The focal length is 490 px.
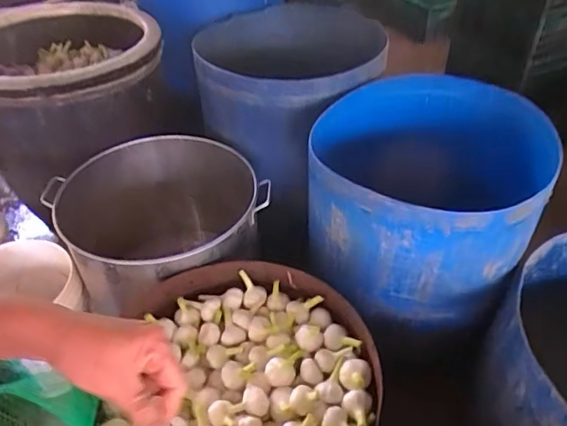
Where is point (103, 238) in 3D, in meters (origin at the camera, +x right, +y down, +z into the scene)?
(-0.535, 0.076, 1.465)

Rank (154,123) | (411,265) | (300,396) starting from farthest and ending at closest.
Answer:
(154,123) → (411,265) → (300,396)

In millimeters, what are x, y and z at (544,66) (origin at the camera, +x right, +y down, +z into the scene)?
(1005, -562, 1903)

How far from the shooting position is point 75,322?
0.370 meters

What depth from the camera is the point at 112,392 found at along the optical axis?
0.365 m

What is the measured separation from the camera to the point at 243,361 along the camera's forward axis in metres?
1.067

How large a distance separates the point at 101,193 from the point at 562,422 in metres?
1.252

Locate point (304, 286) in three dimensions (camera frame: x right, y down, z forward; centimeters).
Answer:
(4.8, 17.2, 115.1)

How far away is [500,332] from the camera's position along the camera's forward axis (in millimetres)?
1144

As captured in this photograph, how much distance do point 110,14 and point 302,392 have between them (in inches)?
41.87

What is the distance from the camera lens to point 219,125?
1361 mm

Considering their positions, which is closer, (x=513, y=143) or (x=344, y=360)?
(x=344, y=360)

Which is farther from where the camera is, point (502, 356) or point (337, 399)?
point (502, 356)

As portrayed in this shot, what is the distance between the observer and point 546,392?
978mm

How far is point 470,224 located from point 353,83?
1.779 feet

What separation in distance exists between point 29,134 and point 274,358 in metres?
0.762

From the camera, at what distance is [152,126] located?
1.372 meters

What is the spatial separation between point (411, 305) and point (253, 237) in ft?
1.394

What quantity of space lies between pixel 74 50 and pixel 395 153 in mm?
948

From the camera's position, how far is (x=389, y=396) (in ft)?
4.110

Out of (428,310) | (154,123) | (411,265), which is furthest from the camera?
(154,123)

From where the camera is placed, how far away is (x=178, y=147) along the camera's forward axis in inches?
54.75

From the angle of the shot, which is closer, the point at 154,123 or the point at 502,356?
the point at 502,356
